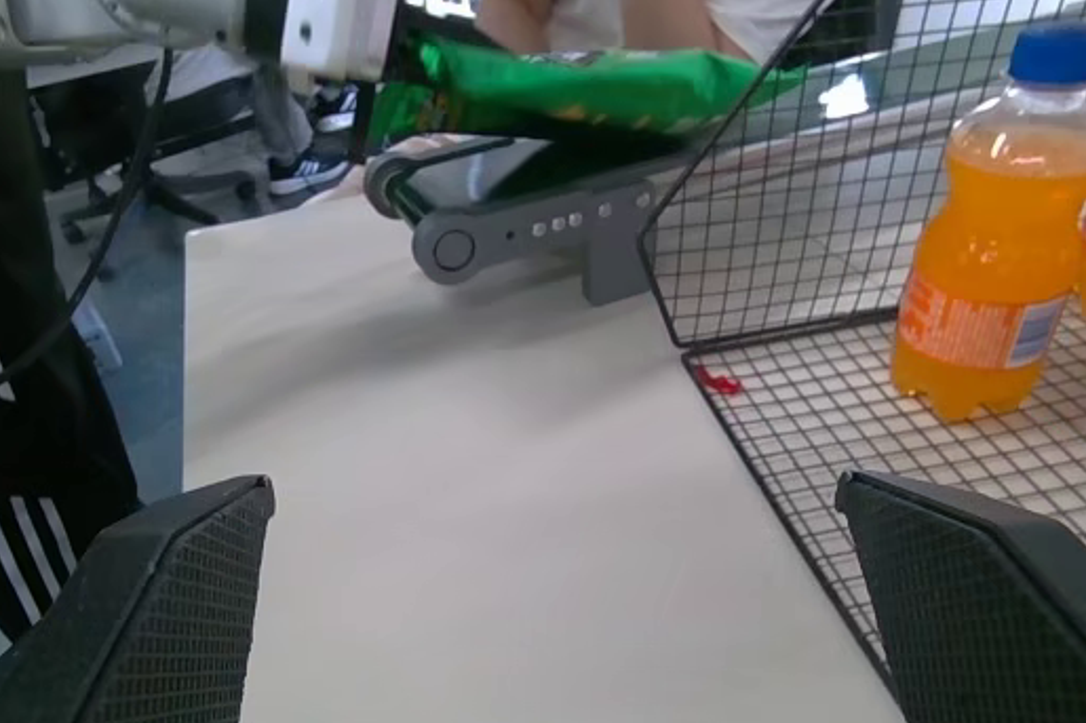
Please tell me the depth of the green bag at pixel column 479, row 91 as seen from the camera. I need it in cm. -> about 41.0 cm
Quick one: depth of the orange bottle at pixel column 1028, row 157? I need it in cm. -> about 30.5 cm
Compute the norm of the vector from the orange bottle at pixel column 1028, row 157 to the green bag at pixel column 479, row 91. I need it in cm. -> about 23.9 cm
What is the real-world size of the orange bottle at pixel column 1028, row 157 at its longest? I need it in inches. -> about 6.2 in
